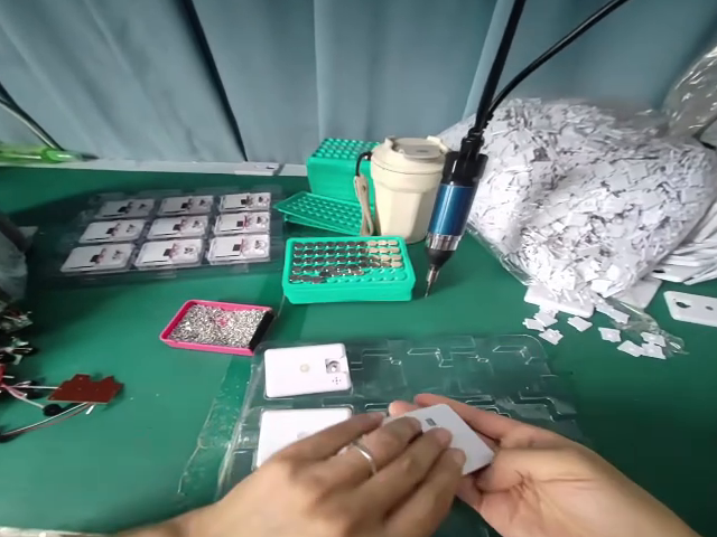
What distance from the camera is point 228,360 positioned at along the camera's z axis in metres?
0.329

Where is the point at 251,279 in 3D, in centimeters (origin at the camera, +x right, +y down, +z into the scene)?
(-12.4, 1.8, 41.3)

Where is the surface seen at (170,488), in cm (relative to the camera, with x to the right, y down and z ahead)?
(-13.5, 21.0, 23.4)

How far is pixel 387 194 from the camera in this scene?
1.343 ft

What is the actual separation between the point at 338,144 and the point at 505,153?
23.8 centimetres

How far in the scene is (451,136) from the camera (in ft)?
1.588

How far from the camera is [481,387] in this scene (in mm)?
290

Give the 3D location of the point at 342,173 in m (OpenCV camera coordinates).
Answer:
(-0.022, -0.173, 0.511)

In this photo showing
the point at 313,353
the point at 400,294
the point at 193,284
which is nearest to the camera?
the point at 313,353

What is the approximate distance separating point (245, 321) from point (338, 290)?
10.4cm

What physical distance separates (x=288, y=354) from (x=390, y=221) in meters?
0.242

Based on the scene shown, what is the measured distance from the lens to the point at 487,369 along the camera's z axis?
30.9 cm

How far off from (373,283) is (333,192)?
0.827ft

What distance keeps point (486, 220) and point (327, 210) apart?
21.6cm

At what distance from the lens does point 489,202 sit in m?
0.416

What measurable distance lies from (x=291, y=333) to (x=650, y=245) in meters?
0.388

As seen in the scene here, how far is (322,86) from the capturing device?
0.552 m

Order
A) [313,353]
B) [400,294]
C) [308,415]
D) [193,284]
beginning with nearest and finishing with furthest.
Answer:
1. [308,415]
2. [313,353]
3. [400,294]
4. [193,284]

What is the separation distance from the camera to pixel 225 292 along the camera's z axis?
15.67 inches

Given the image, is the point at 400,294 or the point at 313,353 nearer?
the point at 313,353

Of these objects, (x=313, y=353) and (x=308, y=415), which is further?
(x=313, y=353)

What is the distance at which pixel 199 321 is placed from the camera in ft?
1.178
